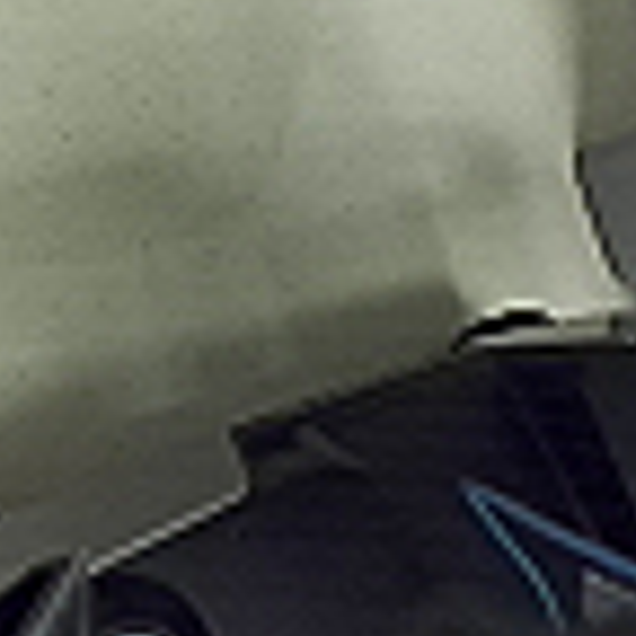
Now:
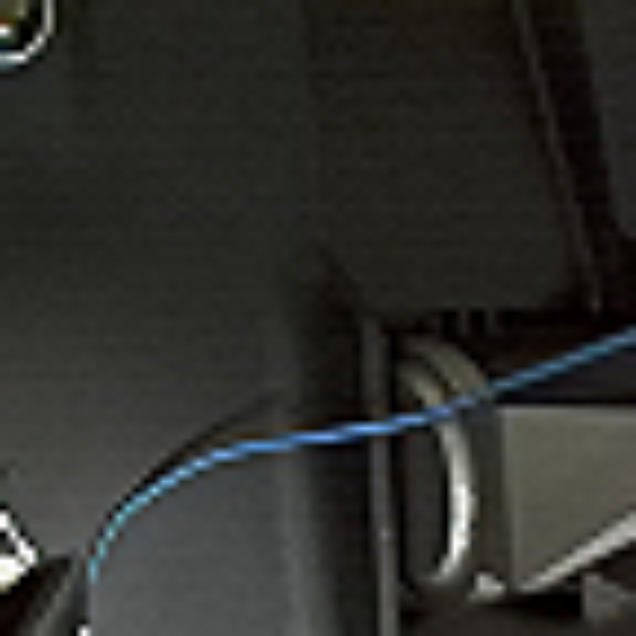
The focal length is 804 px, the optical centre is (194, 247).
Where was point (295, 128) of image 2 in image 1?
out of view
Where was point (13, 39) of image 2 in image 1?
out of view
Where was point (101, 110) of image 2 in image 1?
out of view
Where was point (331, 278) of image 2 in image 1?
out of view
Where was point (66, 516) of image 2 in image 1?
out of view
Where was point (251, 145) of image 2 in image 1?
out of view
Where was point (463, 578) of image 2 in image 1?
out of view
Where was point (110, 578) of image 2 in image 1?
out of view
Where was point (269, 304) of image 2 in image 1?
out of view
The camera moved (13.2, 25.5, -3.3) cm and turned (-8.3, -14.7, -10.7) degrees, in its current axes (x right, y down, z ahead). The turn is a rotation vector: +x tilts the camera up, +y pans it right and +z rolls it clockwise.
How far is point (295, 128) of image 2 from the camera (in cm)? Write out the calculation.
Match in image 1: out of view, so can't triangulate
Estimated depth ≈ 44.4 cm
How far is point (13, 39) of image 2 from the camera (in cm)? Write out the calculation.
Match in image 1: out of view, so can't triangulate
Estimated depth ≈ 41.0 cm
